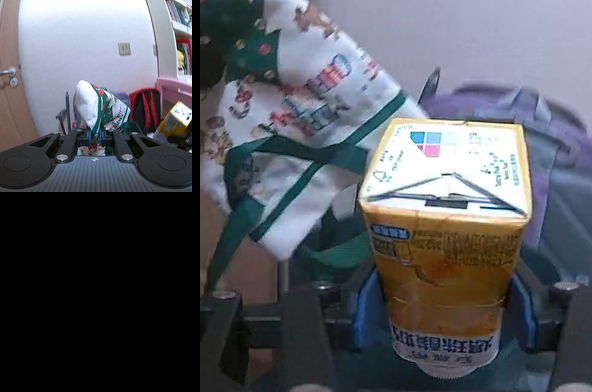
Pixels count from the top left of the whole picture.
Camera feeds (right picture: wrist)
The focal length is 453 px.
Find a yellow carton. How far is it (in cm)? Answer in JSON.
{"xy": [446, 227], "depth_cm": 10.5}
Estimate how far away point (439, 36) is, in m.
0.760
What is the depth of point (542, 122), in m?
0.520
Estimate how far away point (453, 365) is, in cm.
13.9
